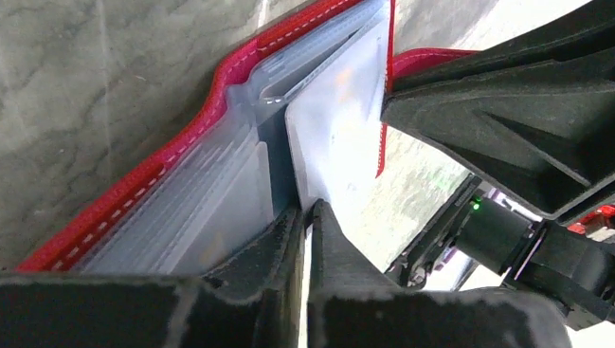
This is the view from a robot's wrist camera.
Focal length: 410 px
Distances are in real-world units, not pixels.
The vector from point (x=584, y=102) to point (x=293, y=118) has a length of 10.1 centimetres.
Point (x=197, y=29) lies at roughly 9.3 centimetres from the camera.
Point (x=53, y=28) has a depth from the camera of 7.2 centimetres.
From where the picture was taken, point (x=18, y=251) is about 8.9 centimetres away.
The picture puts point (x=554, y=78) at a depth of 12.7 centimetres.
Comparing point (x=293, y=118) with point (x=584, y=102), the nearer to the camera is point (x=293, y=118).
